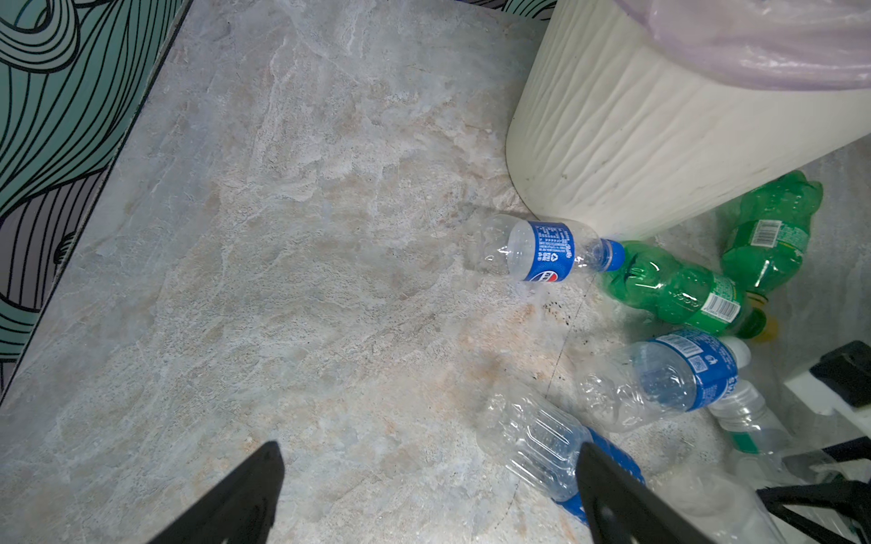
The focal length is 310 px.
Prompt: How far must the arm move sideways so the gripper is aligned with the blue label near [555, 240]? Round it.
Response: 12 centimeters right

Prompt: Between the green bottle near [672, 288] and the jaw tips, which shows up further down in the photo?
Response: the jaw tips

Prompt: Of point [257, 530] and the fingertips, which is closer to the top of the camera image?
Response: the fingertips

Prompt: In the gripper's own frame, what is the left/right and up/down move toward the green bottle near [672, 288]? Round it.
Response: 24 centimeters right, 5 centimeters down

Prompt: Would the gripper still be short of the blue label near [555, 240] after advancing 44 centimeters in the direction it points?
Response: no

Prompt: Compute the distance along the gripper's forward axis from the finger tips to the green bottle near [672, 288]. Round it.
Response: 19 centimeters

